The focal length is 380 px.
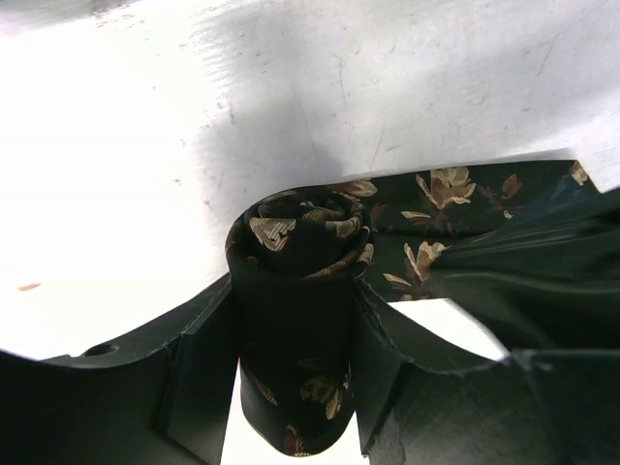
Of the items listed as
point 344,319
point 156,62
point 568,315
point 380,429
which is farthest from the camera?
point 156,62

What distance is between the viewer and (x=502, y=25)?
16.4 centimetres

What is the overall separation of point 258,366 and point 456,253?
7.5 cm

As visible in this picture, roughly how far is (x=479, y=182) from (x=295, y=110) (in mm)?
98

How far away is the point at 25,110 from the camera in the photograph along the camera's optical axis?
150mm

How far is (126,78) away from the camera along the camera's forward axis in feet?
0.495

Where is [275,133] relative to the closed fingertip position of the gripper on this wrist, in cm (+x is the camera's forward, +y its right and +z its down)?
(2.0, -0.9, -6.3)

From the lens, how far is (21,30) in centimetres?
13.9

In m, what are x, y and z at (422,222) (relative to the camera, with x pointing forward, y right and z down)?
(0.191, 0.058, -0.007)

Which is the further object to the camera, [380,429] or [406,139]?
[406,139]

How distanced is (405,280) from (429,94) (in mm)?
92

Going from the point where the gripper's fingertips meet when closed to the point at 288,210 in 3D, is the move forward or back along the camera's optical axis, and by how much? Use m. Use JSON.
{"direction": "back", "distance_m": 0.020}

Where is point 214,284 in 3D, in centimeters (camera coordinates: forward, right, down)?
(12.5, -3.1, 1.6)

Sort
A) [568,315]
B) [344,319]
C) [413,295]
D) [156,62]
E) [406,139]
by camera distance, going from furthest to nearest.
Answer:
[413,295], [406,139], [156,62], [344,319], [568,315]

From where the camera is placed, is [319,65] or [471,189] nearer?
[319,65]

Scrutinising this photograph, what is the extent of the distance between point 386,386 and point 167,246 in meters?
0.141

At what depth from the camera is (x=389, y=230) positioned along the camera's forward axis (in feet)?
0.624

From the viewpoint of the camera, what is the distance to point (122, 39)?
145mm

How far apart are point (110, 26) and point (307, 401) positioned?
15.5cm

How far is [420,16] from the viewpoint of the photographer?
0.158m

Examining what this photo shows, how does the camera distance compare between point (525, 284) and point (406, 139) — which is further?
point (406, 139)

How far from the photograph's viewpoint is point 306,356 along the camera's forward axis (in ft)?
0.392

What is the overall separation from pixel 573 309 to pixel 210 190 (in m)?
0.143

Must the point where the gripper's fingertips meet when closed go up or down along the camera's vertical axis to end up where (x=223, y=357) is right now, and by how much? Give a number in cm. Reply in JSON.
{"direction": "down", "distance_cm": 1.9}

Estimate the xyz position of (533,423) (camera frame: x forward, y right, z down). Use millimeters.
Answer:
(31, 19, 15)

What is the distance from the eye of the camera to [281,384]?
124mm

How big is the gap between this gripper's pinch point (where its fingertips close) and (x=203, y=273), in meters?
0.064
